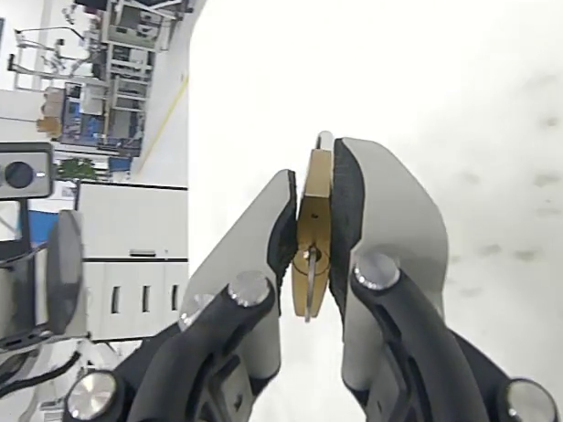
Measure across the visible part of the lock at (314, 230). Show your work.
True span ≈ 4.6 cm
Endpoints: (303, 317), (326, 150)
Span in the image = √((326 − 303)² + (317 − 150)²) = 169 px
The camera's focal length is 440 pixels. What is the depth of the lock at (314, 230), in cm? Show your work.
Depth = focal length × true span ÷ span in the image = 440 × 4.6 ÷ 169 = 12.0 cm
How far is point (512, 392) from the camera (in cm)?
6.8
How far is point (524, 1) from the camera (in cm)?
13.0
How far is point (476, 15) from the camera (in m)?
0.15
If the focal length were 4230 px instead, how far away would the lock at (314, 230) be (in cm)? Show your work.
Depth = focal length × true span ÷ span in the image = 4230 × 4.6 ÷ 169 = 115.1 cm
